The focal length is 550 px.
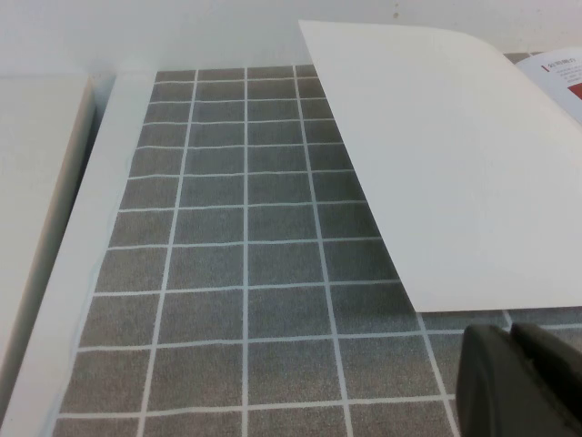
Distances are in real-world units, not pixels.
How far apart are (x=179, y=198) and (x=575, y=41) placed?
45.9 centimetres

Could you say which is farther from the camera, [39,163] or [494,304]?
[39,163]

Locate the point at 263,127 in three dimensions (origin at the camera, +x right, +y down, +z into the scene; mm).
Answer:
(-22, -88, 489)

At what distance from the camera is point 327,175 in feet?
1.411

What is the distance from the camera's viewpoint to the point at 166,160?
448 millimetres

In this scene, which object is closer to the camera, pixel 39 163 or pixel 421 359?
pixel 421 359

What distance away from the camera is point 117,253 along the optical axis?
1.195 ft

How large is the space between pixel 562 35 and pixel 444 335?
1.401ft

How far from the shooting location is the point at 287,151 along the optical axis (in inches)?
18.00

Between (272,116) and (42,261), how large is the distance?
0.235 m

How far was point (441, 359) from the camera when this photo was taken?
29.7cm

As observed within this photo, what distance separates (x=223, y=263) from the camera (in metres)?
0.355

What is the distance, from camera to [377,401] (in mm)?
278

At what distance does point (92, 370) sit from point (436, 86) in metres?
0.327

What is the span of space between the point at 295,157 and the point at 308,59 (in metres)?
0.177

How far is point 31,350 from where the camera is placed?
1.013 ft

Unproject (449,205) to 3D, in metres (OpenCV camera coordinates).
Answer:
(0.101, -0.013, 0.342)

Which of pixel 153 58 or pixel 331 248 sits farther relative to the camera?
pixel 153 58

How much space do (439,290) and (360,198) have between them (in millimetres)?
126

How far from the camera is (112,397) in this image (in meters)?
0.282

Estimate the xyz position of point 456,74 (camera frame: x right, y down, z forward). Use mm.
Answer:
(139, -125, 454)
